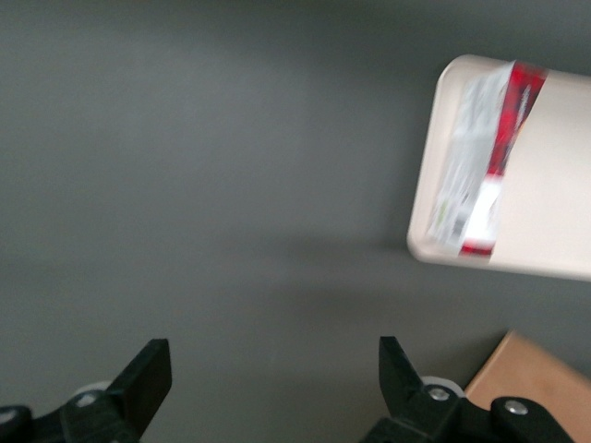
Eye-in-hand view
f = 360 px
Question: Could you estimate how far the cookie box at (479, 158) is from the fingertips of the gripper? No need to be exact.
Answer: 0.35 meters

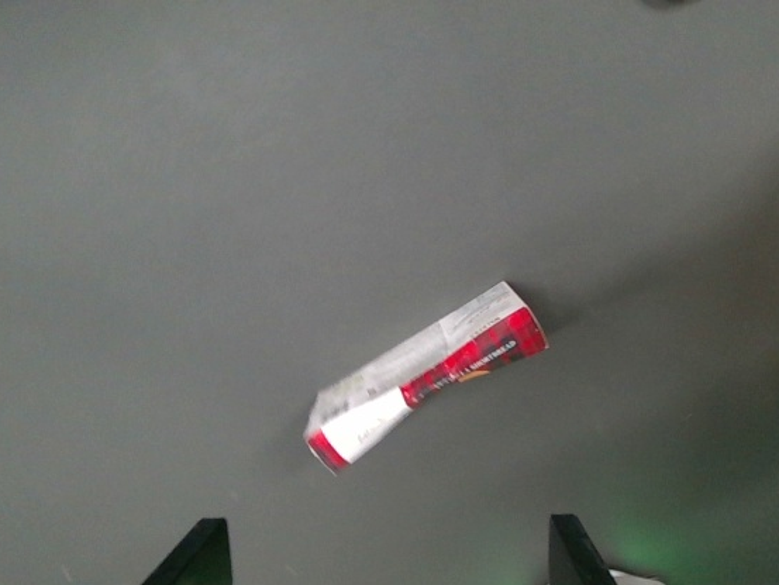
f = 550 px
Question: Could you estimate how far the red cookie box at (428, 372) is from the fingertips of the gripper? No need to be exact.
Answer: 0.27 meters

